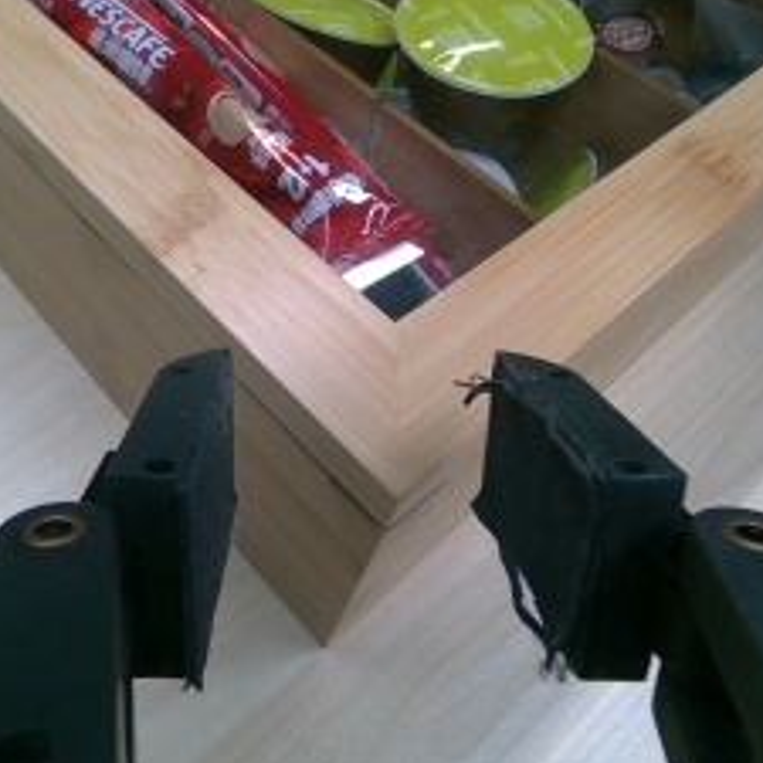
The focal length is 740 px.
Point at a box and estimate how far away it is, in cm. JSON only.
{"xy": [154, 266], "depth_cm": 13.5}
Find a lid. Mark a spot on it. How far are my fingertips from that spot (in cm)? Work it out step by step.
Where the fingertips would meet: at (364, 425), depth ≈ 11.4 cm
Lid: at (493, 32), depth ≈ 19.5 cm
Forward = object depth − fingertip depth = 19.5 − 11.4 = 8.1 cm
Right of the fingertips ≈ 4.1 cm
Down from the fingertips ≈ -9.9 cm
Straight-line distance = √(forward² + right² + down²) = √(8.1² + 4.1² + (-9.9)²) = 13.4 cm
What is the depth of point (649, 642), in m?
0.08
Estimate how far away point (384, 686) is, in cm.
17.7
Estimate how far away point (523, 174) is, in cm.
21.7
